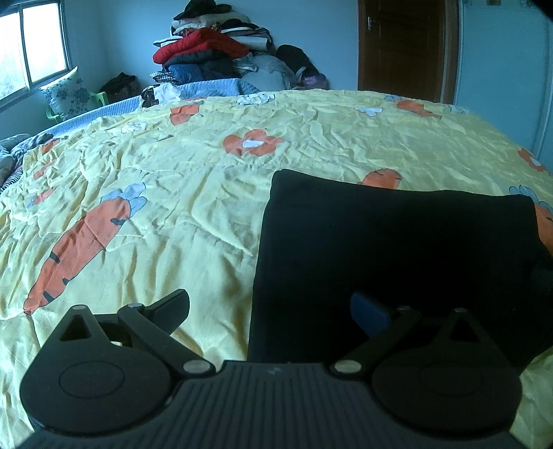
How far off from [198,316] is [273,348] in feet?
0.207

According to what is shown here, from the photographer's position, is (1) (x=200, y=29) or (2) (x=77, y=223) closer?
(2) (x=77, y=223)

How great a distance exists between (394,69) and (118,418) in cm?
265.7

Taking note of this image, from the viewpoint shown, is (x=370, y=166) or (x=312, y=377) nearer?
(x=312, y=377)

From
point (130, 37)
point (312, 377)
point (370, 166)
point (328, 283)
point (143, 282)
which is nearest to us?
point (312, 377)

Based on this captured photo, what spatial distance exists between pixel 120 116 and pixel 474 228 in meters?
0.894

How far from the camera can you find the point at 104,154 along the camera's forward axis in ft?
1.416

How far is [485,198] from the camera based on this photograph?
18.3cm

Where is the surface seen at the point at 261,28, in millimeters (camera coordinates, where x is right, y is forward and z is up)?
(-96, 1606, 1657)

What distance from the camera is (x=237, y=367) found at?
0.201 ft

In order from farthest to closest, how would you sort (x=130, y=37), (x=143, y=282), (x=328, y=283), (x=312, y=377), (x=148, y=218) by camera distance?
(x=130, y=37) → (x=148, y=218) → (x=143, y=282) → (x=328, y=283) → (x=312, y=377)

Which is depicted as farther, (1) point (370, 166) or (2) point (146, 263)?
(1) point (370, 166)

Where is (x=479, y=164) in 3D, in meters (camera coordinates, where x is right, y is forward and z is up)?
(0.328, 0.300, 0.107)

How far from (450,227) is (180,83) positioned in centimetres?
179.7

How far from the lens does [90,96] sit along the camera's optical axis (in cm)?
159.6

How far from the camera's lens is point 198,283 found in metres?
0.191

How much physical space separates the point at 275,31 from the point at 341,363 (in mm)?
2560

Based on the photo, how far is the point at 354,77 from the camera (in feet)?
6.693

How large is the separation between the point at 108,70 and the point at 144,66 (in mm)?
475

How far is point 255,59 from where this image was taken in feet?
5.589

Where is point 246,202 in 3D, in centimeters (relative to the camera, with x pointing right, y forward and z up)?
(-2.7, 26.3, 3.0)

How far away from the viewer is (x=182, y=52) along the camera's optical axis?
55.58 inches

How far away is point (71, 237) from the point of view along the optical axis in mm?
251
